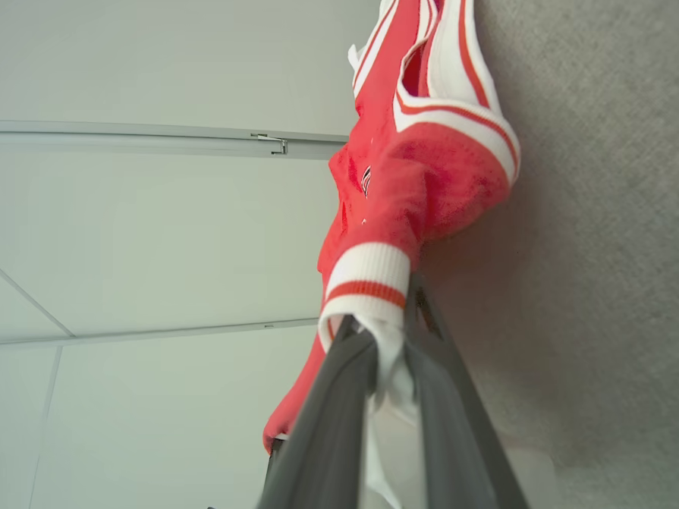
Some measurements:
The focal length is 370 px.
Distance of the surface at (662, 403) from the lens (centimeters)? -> 11 centimeters
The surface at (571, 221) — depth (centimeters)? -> 14 centimeters
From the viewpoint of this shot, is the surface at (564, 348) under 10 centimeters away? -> No
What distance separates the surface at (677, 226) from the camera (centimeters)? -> 10 centimeters
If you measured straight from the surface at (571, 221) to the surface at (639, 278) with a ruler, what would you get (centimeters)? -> 3 centimeters
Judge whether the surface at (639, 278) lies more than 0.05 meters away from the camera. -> Yes
